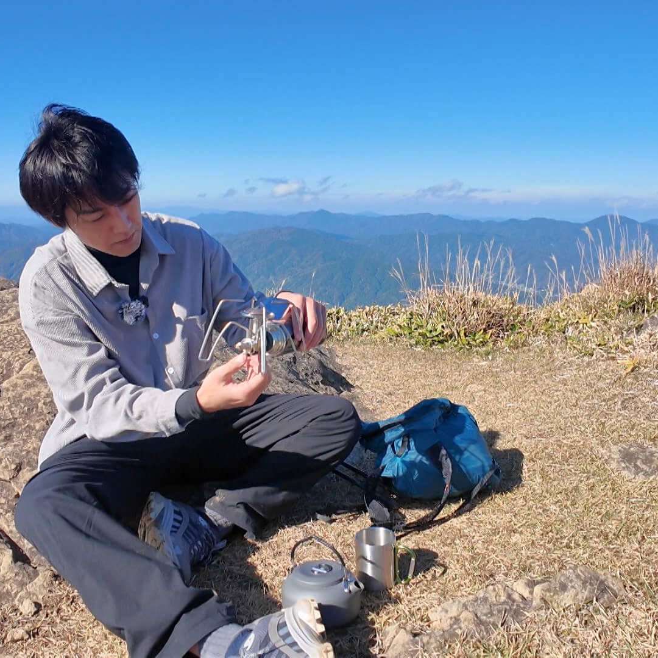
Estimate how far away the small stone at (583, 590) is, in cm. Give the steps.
Edge pixels: (531, 597), (623, 592)
True size ≈ 33.2 cm
Apparent size = √((623 − 531)² + (597 − 592)²) = 92 px
Focal length ≈ 650 px
Depth = focal length × true size / apparent size = 650 × 33.2 / 92 = 234.6 cm
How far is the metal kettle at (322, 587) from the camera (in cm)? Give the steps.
Edge pixels: (326, 541), (327, 628)
True size ≈ 30.4 cm
Apparent size = √((327 − 326)² + (628 − 541)²) = 87 px
Depth = focal length × true size / apparent size = 650 × 30.4 / 87 = 227.1 cm
